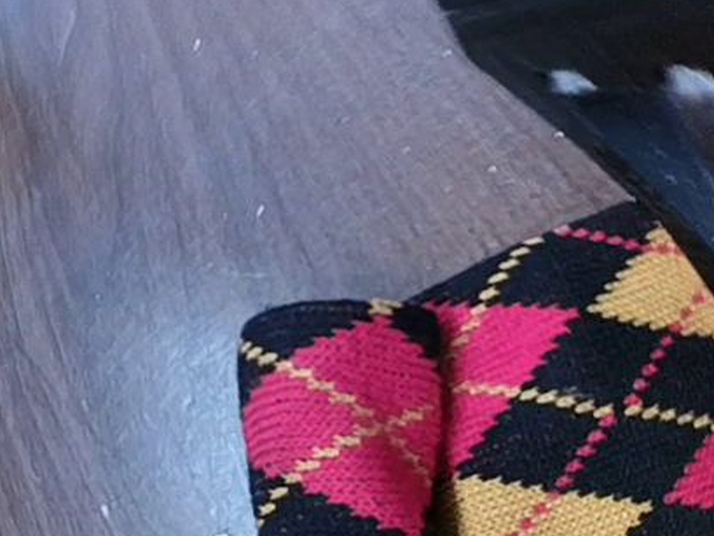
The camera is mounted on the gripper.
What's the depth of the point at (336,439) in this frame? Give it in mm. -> 89 millimeters
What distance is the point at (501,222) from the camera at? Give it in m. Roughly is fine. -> 0.12 meters
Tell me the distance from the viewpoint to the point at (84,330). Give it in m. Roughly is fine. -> 0.15 meters
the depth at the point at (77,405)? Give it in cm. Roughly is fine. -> 14 centimeters
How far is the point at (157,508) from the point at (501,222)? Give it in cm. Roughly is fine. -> 10 centimeters
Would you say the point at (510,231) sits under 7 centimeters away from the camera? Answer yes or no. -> no
